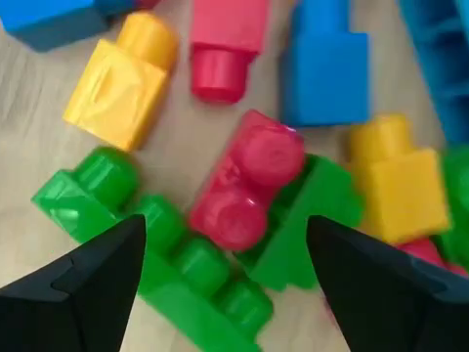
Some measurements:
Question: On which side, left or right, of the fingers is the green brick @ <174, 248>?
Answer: left

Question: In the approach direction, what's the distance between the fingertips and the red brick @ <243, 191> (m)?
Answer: 0.026 m

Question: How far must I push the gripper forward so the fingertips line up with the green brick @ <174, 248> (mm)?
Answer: 31 mm

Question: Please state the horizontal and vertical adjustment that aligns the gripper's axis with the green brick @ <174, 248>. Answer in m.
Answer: left: 0.021 m, down: 0.025 m

